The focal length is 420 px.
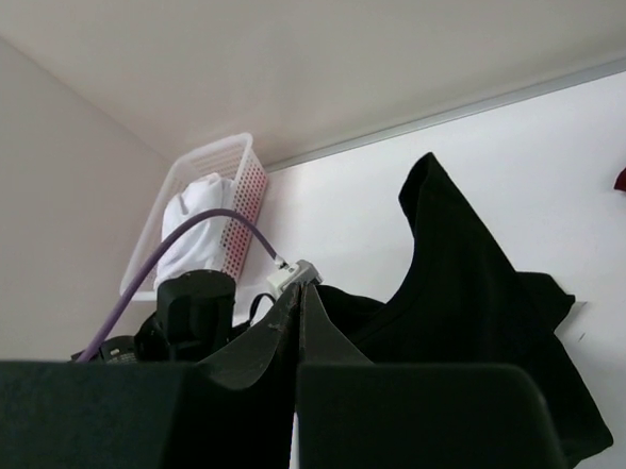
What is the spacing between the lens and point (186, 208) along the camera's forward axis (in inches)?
28.98

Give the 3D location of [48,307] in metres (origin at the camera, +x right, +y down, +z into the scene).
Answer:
(-0.482, 0.134, 0.757)

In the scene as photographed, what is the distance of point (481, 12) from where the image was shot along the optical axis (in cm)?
54.3

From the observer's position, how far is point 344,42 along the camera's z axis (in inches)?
24.46

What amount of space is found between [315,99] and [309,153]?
141 mm

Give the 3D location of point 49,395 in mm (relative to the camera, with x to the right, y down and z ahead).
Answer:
(-21, 13, 32)

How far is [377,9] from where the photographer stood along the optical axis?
0.565 metres

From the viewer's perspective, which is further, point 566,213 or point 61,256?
point 61,256

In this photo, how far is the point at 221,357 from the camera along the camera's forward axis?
83mm

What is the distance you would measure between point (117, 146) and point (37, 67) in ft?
0.642

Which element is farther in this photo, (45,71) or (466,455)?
(45,71)

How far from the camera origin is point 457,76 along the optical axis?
641 mm

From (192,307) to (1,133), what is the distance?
2.040 feet

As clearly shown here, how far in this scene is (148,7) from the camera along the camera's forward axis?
627 mm

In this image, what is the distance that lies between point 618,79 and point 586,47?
6.3 cm

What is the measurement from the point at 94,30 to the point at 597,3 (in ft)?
2.406

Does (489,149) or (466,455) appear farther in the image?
(489,149)

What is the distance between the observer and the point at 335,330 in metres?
0.100

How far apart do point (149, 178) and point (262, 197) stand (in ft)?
0.958

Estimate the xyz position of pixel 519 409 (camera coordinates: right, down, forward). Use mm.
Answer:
(16, 13, 31)

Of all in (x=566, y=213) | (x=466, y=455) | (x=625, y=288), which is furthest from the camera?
(x=566, y=213)

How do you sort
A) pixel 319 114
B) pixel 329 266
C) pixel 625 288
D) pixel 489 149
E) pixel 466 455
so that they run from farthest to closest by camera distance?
pixel 319 114
pixel 329 266
pixel 489 149
pixel 625 288
pixel 466 455

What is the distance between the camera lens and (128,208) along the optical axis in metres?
0.905
